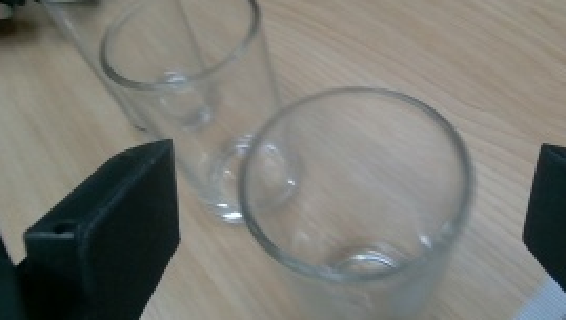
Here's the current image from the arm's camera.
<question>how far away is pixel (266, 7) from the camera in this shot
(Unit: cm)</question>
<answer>It's 36.2 cm away.</answer>
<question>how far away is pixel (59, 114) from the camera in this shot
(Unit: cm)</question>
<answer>It's 33.0 cm away.</answer>
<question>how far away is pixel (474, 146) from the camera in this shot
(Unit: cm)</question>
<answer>It's 24.9 cm away.</answer>
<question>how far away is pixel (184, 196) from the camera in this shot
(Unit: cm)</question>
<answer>It's 26.6 cm away.</answer>
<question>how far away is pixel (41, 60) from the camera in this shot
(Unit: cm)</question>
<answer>It's 37.3 cm away.</answer>
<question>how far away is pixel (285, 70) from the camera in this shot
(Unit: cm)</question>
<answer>It's 31.4 cm away.</answer>
